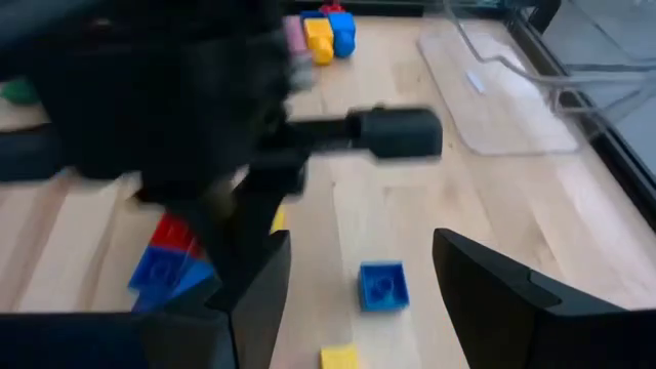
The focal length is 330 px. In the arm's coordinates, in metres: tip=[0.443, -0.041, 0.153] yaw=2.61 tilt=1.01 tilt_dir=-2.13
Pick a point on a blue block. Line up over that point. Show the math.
Blue block: pixel (383, 288)
Where the gripper would land: (334, 347)
Error right in the picture ≈ 0.035 m
Error up in the picture ≈ 0.037 m
Picture right, in the arm's axes = (cos(yaw), sin(yaw)) = (cos(2.61), sin(2.61)) = (-0.862, 0.507)
Picture up, in the arm's axes = (-sin(yaw), cos(yaw)) = (-0.507, -0.862)
Move = error right * picture right + error up * picture up = 0.035 * (-0.862, 0.507) + 0.037 * (-0.507, -0.862) = (-0.049, -0.014) m
Target = tip + move = (0.443, -0.041) + (-0.049, -0.014) = (0.394, -0.055) m
Length of the move = sqrt((-0.049)^2 + (-0.014)^2) = 0.051 m
Lined up before moving (within 0.02 m)? 0.051 >= 0.02, so no
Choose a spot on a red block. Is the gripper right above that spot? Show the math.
Red block: pixel (174, 237)
Where the gripper would land: (334, 347)
Error right in the picture ≈ -0.121 m
Error up in the picture ≈ 0.067 m
Picture right, in the arm's axes = (cos(yaw), sin(yaw)) = (cos(2.61), sin(2.61)) = (-0.862, 0.507)
Picture up, in the arm's axes = (-sin(yaw), cos(yaw)) = (-0.507, -0.862)
Move = error right * picture right + error up * picture up = -0.121 * (-0.862, 0.507) + 0.067 * (-0.507, -0.862) = (0.070, -0.119) m
Target = tip + move = (0.443, -0.041) + (0.070, -0.119) = (0.513, -0.160) m
Length of the move = sqrt(0.070^2 + (-0.119)^2) = 0.138 m
Lined up (within 0.02 m)? 0.138 >= 0.02, so no
